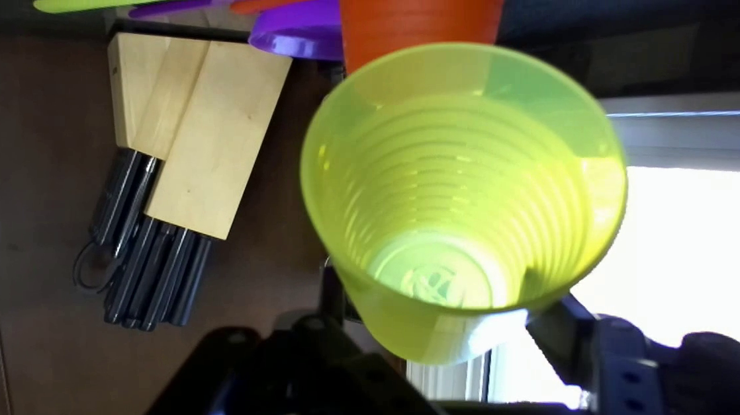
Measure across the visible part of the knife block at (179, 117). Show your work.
True size ~ 19.4 cm
Opposite edges: (149, 214), (204, 41)
Apparent size = sqrt((204 - 149)**2 + (214 - 41)**2) = 182 px
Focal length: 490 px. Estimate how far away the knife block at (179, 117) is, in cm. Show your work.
Distance = focal length * true size / apparent size = 490 * 19.4 / 182 = 52.2 cm
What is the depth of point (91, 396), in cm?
64.5
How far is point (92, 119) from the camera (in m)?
0.580
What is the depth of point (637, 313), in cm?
62.1
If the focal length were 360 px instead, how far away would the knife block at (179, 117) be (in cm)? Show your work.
Distance = focal length * true size / apparent size = 360 * 19.4 / 182 = 38.4 cm
